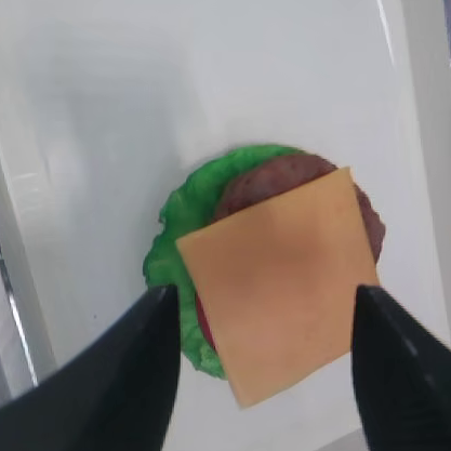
If you cropped rows off the top of the photo one at a time, which of the grainy patty or the cheese would disappear first?
Answer: the grainy patty
Looking from the bottom of the picture upward, is the grainy patty seen earlier than the cheese?
Answer: no
